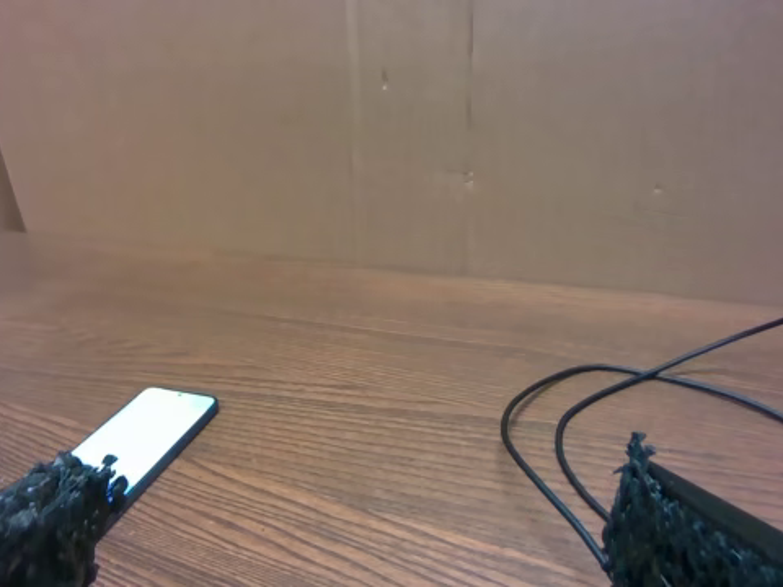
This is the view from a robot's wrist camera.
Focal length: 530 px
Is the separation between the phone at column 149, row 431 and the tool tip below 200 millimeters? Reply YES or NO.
NO

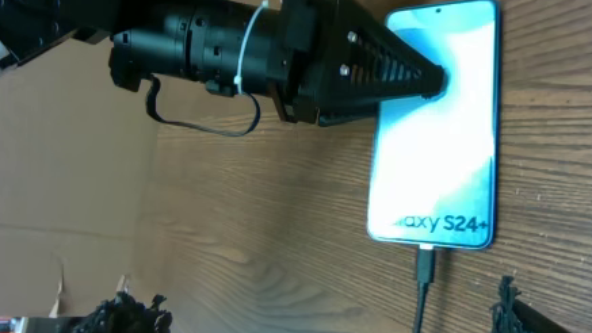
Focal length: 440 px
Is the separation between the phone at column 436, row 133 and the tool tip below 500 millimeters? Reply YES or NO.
YES

